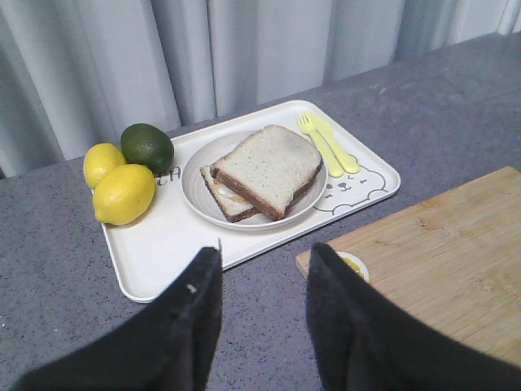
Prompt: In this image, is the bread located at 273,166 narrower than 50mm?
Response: No.

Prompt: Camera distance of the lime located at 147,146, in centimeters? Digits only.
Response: 53.9

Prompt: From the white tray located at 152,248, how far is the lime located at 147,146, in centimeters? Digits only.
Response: 14.3

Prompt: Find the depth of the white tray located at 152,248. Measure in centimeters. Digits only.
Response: 47.8

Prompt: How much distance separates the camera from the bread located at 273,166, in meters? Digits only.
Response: 0.507

